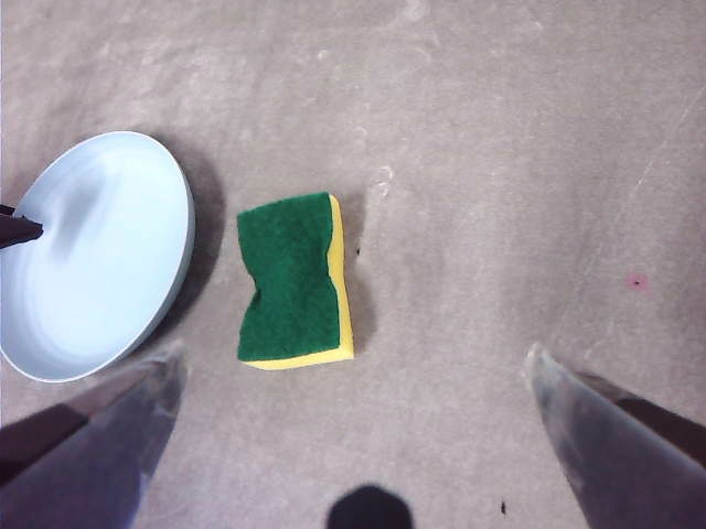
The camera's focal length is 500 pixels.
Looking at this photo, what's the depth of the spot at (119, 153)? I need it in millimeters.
Approximately 405 mm

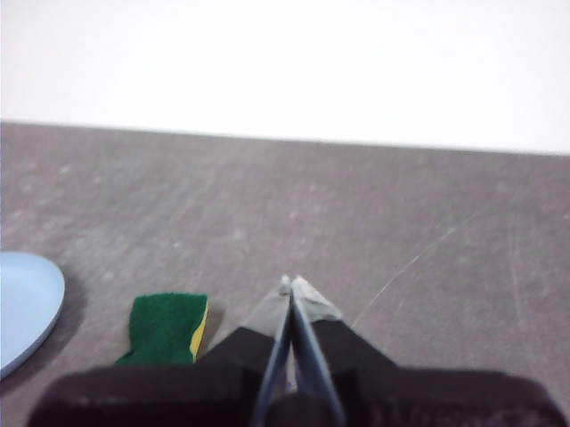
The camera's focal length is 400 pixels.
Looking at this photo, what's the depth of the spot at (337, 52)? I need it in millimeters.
Approximately 693 mm

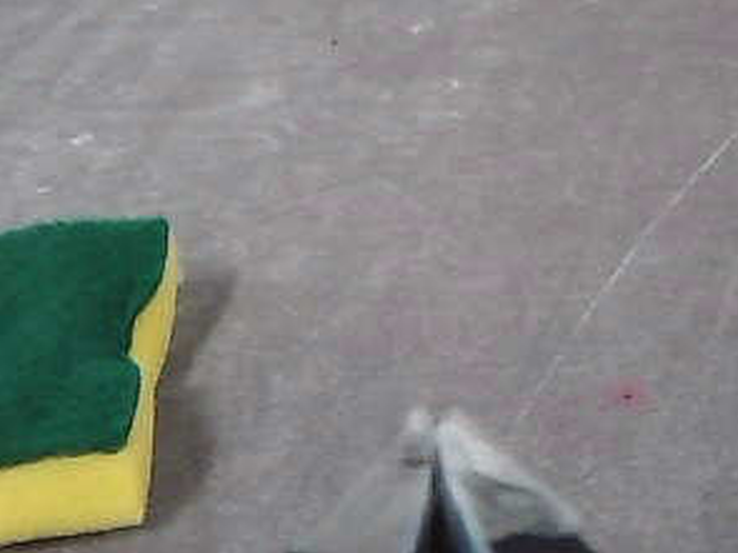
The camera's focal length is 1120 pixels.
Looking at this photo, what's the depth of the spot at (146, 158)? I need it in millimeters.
Approximately 450 mm

